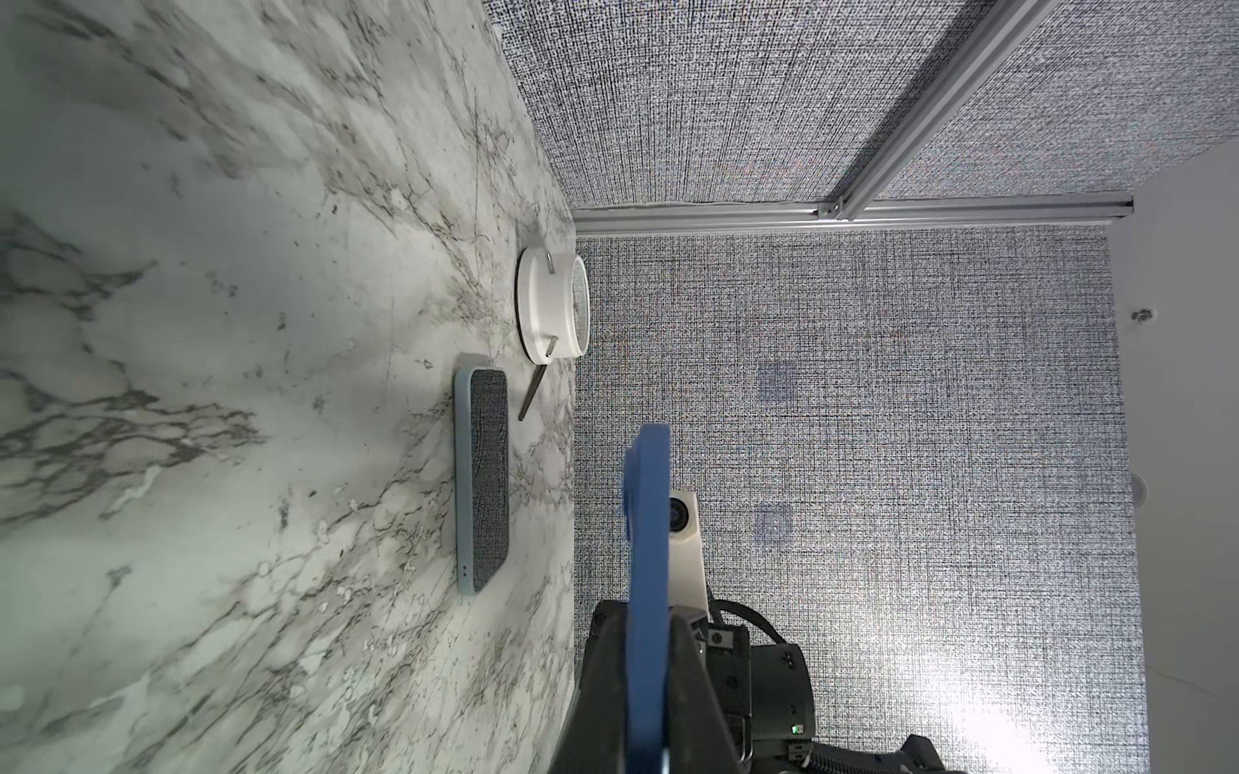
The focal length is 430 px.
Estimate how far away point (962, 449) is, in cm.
73.8
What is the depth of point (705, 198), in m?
0.739
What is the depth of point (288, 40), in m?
0.163
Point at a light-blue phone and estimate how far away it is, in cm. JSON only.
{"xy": [481, 478], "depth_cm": 30.5}
